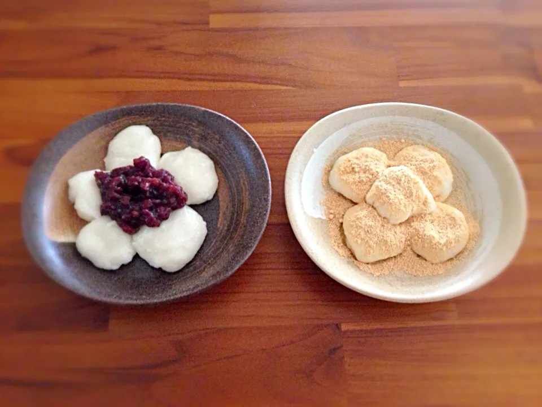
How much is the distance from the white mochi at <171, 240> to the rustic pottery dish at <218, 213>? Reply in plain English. The distance is about 1.8 inches.
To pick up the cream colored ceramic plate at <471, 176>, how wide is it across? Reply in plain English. 7.0 inches, roughly.
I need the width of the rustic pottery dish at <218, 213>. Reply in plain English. It's about 6.8 inches across.
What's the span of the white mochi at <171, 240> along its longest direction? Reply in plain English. 1.9 inches or so.
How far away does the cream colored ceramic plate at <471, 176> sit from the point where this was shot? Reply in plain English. 16.5 inches or so.
